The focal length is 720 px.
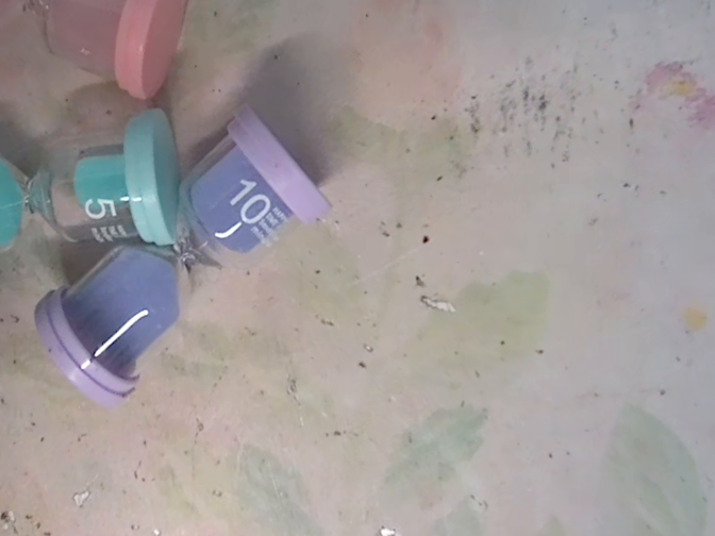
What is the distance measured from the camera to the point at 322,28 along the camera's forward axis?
25.8 centimetres

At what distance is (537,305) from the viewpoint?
0.903 ft

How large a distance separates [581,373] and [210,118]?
153 mm

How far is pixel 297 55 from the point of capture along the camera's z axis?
258 mm

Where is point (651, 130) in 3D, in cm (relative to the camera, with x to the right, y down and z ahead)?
(9.5, -4.6, 27.1)

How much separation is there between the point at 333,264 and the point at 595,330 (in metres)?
0.090

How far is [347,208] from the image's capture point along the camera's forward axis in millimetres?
266

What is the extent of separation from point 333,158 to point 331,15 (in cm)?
4.9

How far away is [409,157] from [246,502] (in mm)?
132

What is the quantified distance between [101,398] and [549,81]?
0.183 meters

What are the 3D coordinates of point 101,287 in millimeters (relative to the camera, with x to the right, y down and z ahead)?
(-88, 7, 236)

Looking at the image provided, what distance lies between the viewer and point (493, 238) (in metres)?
0.271

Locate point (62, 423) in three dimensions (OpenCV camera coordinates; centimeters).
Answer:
(-11.4, 5.7, 26.7)

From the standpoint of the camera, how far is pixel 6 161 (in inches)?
9.31

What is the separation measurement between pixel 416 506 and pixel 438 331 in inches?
2.33

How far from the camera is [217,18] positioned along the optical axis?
254mm

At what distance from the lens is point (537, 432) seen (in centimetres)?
28.0

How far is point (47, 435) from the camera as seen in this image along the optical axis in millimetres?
267
